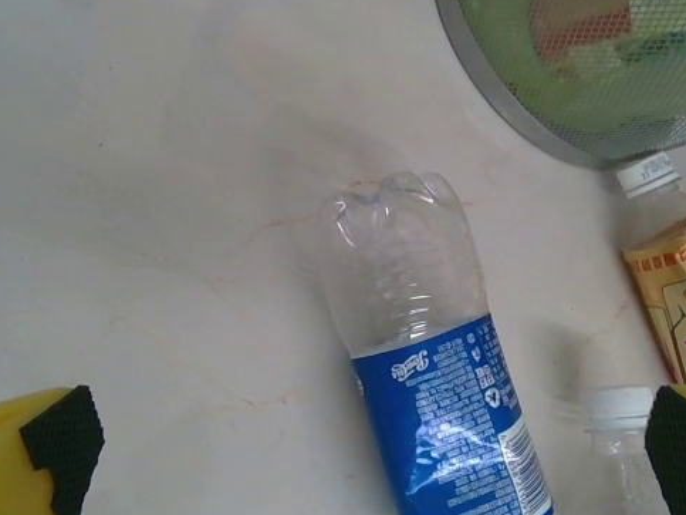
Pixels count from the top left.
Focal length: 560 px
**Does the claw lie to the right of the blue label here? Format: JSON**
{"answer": false}

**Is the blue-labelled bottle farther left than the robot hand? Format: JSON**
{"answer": false}

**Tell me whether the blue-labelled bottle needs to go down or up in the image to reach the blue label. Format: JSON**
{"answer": "down"}

